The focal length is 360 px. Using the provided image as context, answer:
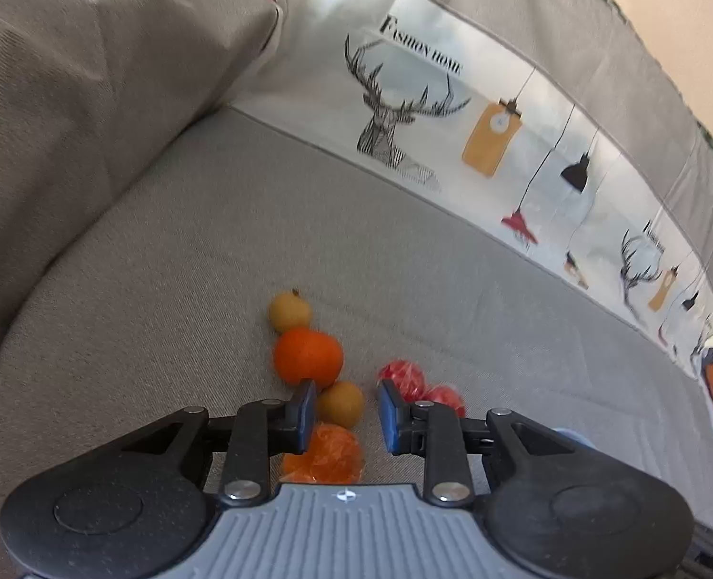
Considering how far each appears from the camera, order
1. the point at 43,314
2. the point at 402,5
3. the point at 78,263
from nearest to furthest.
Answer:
1. the point at 43,314
2. the point at 78,263
3. the point at 402,5

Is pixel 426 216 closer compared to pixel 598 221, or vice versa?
pixel 426 216

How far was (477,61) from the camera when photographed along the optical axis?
1.312 ft

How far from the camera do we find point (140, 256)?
178 millimetres

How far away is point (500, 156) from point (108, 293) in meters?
0.51

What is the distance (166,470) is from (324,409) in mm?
122

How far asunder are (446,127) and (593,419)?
1.393 ft

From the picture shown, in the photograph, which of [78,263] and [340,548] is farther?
[78,263]

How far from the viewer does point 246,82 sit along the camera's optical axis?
37.6cm

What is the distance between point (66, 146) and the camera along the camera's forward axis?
108 mm

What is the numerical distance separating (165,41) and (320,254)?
18.9cm

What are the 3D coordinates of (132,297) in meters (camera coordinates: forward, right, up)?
(0.163, -0.119, -0.003)

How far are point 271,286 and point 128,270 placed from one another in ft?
0.31

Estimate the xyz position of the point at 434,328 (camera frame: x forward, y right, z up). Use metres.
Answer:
(0.285, 0.064, -0.032)

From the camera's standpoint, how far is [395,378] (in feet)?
0.67

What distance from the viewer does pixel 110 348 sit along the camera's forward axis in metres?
0.14

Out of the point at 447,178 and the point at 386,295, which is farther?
the point at 447,178

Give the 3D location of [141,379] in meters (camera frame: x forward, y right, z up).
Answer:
(0.147, -0.105, -0.043)

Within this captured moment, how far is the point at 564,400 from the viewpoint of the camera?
1.028ft

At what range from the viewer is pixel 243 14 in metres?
0.20

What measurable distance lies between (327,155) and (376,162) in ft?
0.24

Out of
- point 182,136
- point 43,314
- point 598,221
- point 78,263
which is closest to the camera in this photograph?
point 43,314

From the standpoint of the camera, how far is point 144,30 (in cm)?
12.3
